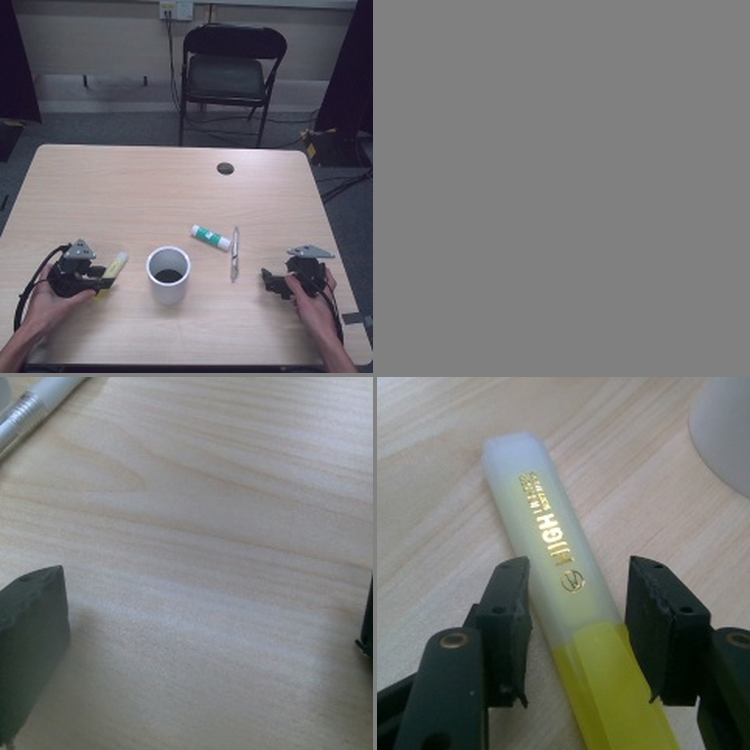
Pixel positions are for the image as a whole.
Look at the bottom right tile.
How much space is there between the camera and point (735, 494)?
15.4 cm

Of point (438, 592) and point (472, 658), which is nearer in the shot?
point (472, 658)

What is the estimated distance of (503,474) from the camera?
0.128 metres

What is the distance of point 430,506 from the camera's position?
0.129 metres

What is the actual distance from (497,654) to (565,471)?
9.6 centimetres

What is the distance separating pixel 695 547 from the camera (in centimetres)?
14.0

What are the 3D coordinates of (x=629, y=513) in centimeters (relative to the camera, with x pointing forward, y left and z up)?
(14.2, -2.7, 2.1)

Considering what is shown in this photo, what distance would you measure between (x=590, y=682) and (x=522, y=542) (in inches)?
1.99

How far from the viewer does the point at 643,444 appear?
0.158 metres

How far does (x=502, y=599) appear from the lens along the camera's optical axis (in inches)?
2.98

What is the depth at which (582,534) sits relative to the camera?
0.362 ft

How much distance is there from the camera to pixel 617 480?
0.147m

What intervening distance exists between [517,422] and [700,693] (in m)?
0.130

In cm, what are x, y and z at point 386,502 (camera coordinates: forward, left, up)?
(12.6, 6.8, 2.4)

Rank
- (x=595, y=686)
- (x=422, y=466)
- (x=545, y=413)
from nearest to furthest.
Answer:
(x=595, y=686) → (x=422, y=466) → (x=545, y=413)

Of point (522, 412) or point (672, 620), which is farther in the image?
point (522, 412)

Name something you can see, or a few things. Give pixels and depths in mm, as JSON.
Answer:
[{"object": "yellow highlighter", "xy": [559, 556], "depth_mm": 99}]

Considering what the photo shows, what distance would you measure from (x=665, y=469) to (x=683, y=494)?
0.015 meters
